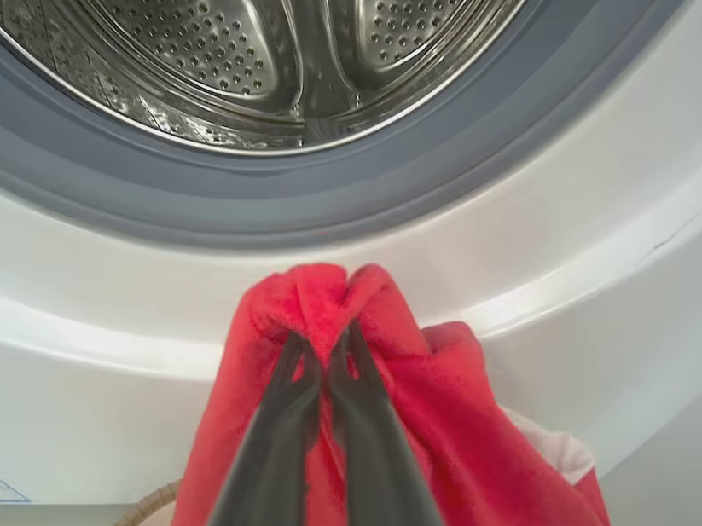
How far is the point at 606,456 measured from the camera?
31.7 cm

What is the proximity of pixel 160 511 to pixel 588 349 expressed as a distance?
0.908ft

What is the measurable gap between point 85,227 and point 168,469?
0.21 metres

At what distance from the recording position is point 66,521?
1.182 ft

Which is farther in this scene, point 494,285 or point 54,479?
point 54,479

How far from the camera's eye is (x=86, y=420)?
0.787ft

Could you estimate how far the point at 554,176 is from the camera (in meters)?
0.17

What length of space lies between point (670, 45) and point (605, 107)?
25 millimetres

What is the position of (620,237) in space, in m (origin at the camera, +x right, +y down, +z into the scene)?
(0.116, -0.011, 0.183)

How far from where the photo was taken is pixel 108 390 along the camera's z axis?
221 millimetres

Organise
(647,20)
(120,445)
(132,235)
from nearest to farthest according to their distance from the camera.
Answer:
(647,20) → (132,235) → (120,445)

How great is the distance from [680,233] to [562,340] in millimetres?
70

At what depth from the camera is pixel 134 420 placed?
0.799 feet

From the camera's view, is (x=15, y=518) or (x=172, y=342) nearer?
(x=172, y=342)

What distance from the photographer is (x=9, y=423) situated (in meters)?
0.24

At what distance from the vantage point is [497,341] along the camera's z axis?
0.21m

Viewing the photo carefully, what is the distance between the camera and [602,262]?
18.8 centimetres

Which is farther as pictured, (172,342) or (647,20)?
(172,342)

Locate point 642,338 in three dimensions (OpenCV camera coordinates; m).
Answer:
(0.145, 0.037, 0.212)

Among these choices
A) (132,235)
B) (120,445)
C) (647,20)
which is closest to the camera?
(647,20)

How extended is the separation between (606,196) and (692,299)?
0.07 meters

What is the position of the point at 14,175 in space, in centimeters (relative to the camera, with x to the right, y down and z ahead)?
(-13.7, -3.6, 15.7)
